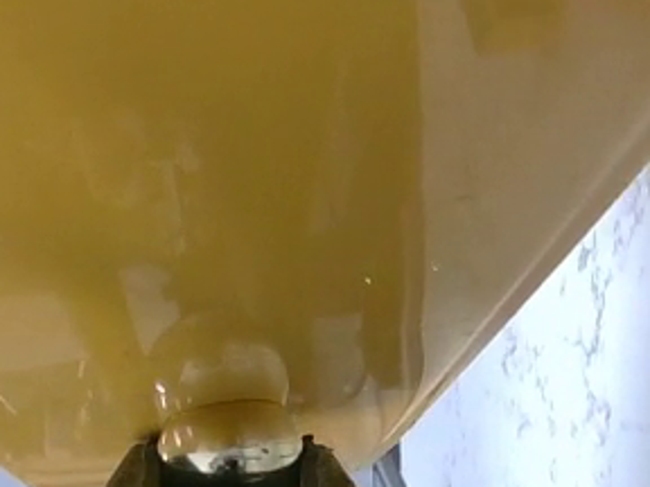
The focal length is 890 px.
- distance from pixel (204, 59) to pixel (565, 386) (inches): 12
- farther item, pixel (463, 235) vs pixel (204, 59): pixel (463, 235)
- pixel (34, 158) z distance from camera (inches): 3
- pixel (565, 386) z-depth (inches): 13
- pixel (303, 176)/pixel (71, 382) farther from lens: pixel (71, 382)
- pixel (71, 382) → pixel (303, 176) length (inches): 2
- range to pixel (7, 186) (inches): 3
